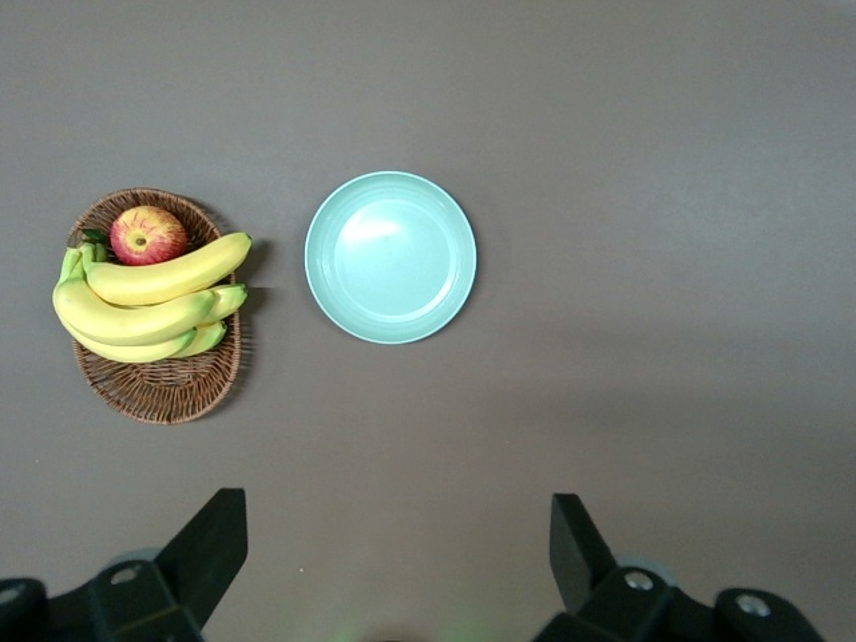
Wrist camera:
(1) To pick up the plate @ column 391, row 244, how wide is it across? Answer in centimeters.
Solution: Around 19.7 cm
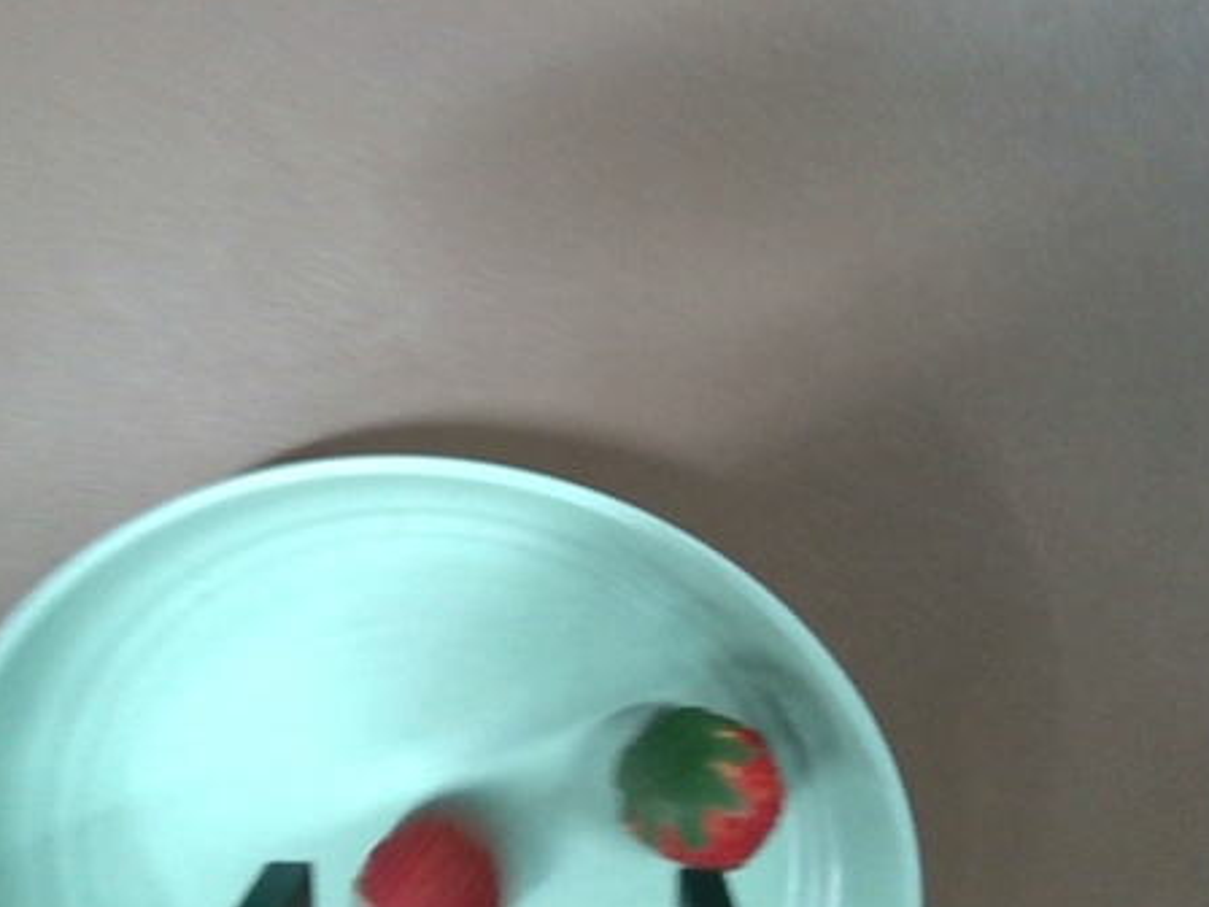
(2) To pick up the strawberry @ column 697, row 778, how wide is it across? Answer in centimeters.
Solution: Around 3.1 cm
